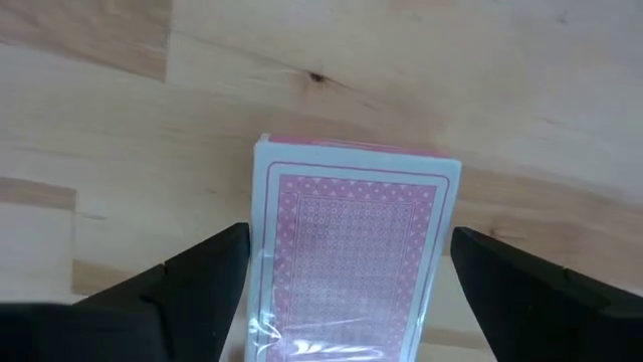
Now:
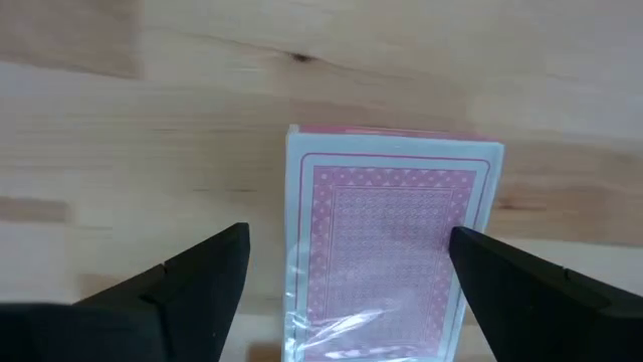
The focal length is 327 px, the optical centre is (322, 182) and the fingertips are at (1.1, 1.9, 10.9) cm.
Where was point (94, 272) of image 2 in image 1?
[89, 258]
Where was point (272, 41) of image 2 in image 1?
[293, 58]
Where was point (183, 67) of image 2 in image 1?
[206, 74]
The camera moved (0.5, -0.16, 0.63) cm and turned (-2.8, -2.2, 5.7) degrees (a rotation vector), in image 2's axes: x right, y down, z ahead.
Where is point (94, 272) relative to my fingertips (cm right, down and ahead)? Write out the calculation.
Same point in image 1: (89, 258)
Lens distortion: small
Corrected for the turn = (89, 258) rotated by (2.8, 2.2, -5.7) degrees = (117, 261)
Parallax in x = 117 - 94 = 23 px
Pixels from centre = 117 - 322 = -205 px
Depth = (focal length × move right - pixels from centre × move ahead) / parallax = (327 × 0.5 - (-205) × 0.63) / 23 = (163.5 - (-129.15)) / 23 = 292.65 / 23 = 12.7 cm
Right of the camera = (x - centre x) × depth / focal length = (94 - 322) × 12.7 / 327 = -8.9 cm
Down from the camera = (y - centre y) × depth / focal length = (272 - 182) × 12.7 / 327 = 3.5 cm
Offset = (right, down, depth) - fingertips = (-8.9, 3.5, 12.7) - (1.1, 1.9, 10.9) = (-10.0, 1.6, 1.8) cm
Would closing now pinch that exact spot? no
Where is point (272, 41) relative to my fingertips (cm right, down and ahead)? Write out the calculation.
Same point in image 1: (293, 58)
Lens distortion: small
Corrected for the turn = (293, 58) rotated by (2.8, 2.2, -5.7) degrees = (292, 43)
Parallax in x = 292 - 272 = 20 px
Pixels from centre = 292 - 322 = -30 px
Depth = (focal length × move right - pixels from centre × move ahead) / parallax = (327 × 0.5 - (-30) × 0.63) / 20 = (163.5 - (-18.9)) / 20 = 182.4 / 20 = 9.1 cm
Right of the camera = (x - centre x) × depth / focal length = (272 - 322) × 9.1 / 327 = -1.4 cm
Down from the camera = (y - centre y) × depth / focal length = (41 - 182) × 9.1 / 327 = -3.9 cm
Offset = (right, down, depth) - fingertips = (-1.4, -3.9, 9.1) - (1.1, 1.9, 10.9) = (-2.5, -5.8, -1.8) cm
Would closing now pinch that exact spot? no
